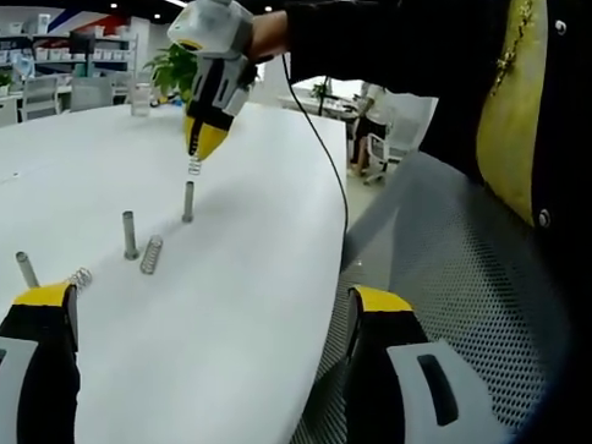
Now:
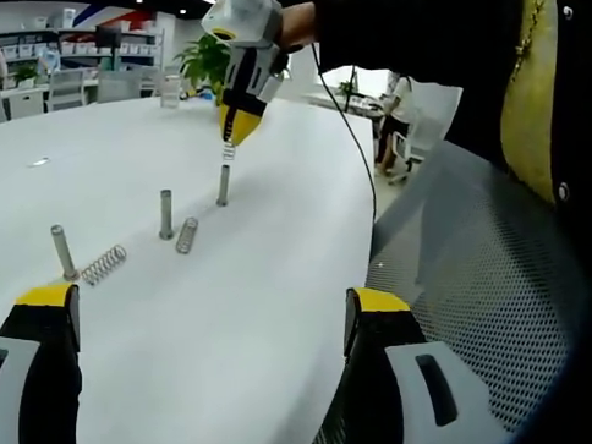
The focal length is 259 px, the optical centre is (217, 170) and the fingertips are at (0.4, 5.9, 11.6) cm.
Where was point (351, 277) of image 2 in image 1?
[320, 292]
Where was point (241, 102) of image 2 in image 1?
[207, 115]
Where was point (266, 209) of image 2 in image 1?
[234, 224]
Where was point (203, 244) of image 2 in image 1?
[169, 263]
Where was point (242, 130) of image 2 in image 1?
[208, 144]
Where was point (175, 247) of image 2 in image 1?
[140, 267]
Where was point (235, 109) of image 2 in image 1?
[201, 122]
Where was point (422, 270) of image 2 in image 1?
[393, 284]
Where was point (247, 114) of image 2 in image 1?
[213, 128]
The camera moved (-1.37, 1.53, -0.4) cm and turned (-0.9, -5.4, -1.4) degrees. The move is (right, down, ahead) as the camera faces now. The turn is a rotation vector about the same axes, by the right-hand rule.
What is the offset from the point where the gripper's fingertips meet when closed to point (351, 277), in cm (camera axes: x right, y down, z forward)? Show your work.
Match in image 1: (320, 292)
Lens distortion: large, but it has little effect on this depth
Without the rotation = (320, 292) rotated by (0.9, 5.4, 1.4) degrees = (345, 295)
Disparity in y = 295 - 277 = 18 px
Pixels from centre = 295 - 170 = 125 px
Depth = (focal length * move down - pixels from centre * move ahead) / disparity = (259 * 1.53 - 125 * (-0.4)) / 18 = (396.27 - (-50)) / 18 = 446.27 / 18 = 24.8 cm
Right of the camera ≈ 15.2 cm
Down from the camera ≈ 12.1 cm
Offset = (right, down, depth) - fingertips = (15.2, 12.1, 24.8) - (0.4, 5.9, 11.6) = (14.8, 6.2, 13.2) cm
Would the fingertips close on that exact spot? no
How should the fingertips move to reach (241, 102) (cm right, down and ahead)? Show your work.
Match in image 1: (207, 115)
Lens distortion: small
Without the rotation = (207, 115) rotated by (0.9, 5.4, 1.4) degrees = (233, 111)
Disparity in y = 111 - 102 = 9 px, too small to triangulate
Estimated depth ≈ 30.4 cm
Right of the camera ≈ 2.9 cm
Down from the camera ≈ -8.2 cm
Offset = (right, down, depth) - fingertips = (2.9, -8.2, 30.4) - (0.4, 5.9, 11.6) = (2.5, -14.1, 18.8) cm
Would the fingertips close on that exact spot? no
